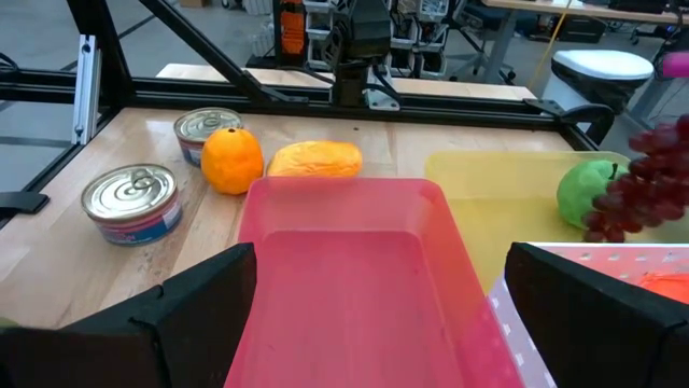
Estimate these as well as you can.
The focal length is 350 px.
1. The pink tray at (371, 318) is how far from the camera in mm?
314 mm
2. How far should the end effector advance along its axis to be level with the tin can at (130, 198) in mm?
227 mm
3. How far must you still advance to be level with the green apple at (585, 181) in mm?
270 mm
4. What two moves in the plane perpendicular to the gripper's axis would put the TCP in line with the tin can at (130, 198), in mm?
227 mm to the left, 70 mm down
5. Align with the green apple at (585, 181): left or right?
right
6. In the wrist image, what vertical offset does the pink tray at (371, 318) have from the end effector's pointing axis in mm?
159 mm down
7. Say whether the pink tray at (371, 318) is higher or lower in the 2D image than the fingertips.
lower
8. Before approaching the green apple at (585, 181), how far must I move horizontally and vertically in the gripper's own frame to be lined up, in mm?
255 mm to the right, 65 mm down
